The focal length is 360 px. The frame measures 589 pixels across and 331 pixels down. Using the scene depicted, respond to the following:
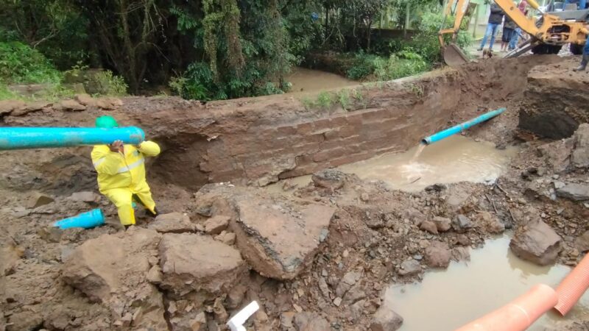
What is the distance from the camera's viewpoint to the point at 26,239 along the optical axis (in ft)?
10.3

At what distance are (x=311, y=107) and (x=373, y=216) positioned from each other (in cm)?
242

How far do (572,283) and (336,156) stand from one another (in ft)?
12.2

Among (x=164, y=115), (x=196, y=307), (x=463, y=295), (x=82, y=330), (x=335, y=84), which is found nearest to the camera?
(x=82, y=330)

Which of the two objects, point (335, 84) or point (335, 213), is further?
point (335, 84)

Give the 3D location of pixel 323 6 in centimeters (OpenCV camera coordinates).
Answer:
(72, -396, 886)

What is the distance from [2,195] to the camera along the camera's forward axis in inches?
145

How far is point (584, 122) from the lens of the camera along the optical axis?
6367mm

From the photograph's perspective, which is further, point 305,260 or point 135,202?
point 135,202

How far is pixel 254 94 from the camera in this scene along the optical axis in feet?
22.1

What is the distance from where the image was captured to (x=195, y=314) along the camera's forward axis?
285cm

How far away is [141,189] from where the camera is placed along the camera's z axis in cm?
397

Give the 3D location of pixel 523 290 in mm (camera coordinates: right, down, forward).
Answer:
(2475, 1351, 3863)

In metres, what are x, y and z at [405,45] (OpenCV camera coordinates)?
(2.86, -3.09, 9.21)

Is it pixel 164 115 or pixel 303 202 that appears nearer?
pixel 303 202

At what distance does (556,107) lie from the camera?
6703 mm

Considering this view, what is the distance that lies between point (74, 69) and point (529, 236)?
6.72m

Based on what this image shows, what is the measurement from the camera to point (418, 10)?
10336 mm

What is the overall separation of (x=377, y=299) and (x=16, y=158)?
419 centimetres

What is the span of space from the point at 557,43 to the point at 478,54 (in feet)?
7.40

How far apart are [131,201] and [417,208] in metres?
3.44

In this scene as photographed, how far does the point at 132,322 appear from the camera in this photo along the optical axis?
2.52 meters

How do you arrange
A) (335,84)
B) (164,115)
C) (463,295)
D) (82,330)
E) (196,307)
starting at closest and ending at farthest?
(82,330) → (196,307) → (463,295) → (164,115) → (335,84)
